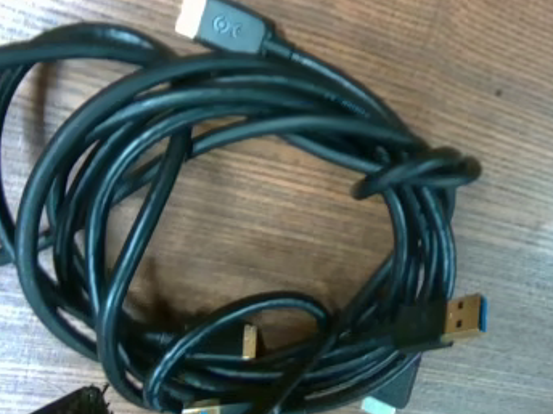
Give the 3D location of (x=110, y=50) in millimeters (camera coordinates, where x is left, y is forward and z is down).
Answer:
(46, 159, -44)

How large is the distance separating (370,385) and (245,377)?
0.04 m

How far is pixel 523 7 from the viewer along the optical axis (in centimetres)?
17.3

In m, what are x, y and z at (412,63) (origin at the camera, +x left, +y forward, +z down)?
(-0.047, 0.176, -0.049)

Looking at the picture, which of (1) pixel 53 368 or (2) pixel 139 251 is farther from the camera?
(1) pixel 53 368

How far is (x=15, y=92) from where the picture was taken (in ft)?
0.54

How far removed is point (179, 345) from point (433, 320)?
0.08m

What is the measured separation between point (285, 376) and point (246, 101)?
9.2 cm

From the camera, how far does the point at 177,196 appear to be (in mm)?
184

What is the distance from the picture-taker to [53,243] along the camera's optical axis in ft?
0.55

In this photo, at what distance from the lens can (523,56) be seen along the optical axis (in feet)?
0.58

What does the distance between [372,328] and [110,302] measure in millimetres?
86

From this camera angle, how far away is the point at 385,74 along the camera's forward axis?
0.18m

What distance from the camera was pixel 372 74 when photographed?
17.7 cm

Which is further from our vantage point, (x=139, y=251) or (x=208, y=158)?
(x=208, y=158)

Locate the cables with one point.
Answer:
(417,252)

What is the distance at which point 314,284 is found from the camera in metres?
0.19

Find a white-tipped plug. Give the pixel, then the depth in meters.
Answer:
(213, 18), 0.164 meters

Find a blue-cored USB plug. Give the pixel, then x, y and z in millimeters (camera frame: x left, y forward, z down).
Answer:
[462,320], at (-57, 151, 35)
